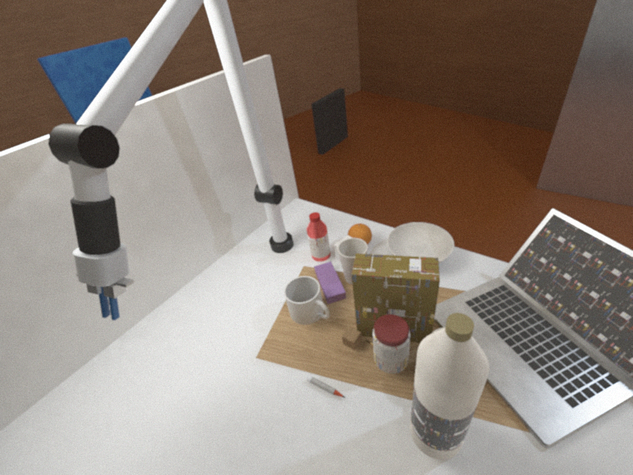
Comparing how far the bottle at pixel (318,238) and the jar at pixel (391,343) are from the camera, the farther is the bottle.
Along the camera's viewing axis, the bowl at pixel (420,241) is 95 cm out.
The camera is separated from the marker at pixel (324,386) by 66 cm.
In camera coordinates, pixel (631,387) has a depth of 58 cm.
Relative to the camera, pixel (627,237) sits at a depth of 178 cm.
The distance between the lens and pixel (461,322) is 39 cm.
